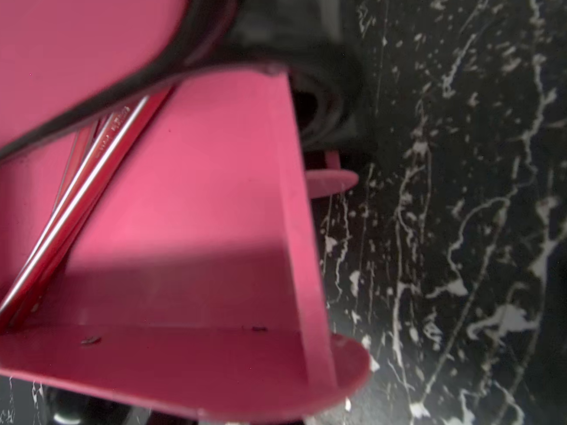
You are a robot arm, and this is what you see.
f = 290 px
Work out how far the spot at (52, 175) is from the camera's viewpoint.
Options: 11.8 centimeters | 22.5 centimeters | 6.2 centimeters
11.8 centimeters
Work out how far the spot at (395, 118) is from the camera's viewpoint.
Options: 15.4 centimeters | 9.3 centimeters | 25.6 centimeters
15.4 centimeters
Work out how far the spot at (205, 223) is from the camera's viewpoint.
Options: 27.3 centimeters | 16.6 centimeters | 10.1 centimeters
10.1 centimeters
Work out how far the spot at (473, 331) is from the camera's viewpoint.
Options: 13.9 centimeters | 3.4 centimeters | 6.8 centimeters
13.9 centimeters
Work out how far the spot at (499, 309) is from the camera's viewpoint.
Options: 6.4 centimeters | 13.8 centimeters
13.8 centimeters
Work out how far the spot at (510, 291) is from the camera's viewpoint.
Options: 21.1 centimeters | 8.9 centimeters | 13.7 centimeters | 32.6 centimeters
13.7 centimeters
